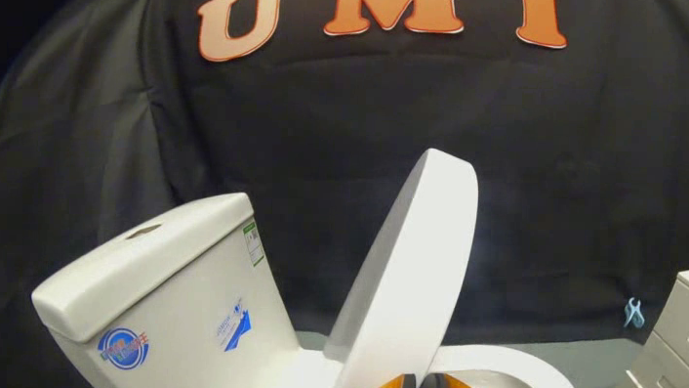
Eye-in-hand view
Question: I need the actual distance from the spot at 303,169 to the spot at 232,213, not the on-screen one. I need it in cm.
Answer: 66.4 cm or so.

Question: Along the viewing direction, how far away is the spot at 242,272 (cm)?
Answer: Around 47.1 cm.

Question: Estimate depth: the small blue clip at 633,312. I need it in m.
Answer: Roughly 0.892 m from the viewpoint.

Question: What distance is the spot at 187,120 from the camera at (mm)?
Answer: It's 1182 mm away.

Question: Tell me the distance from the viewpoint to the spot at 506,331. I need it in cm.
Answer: 111.9 cm, roughly.

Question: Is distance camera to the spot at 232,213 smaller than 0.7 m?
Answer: Yes.

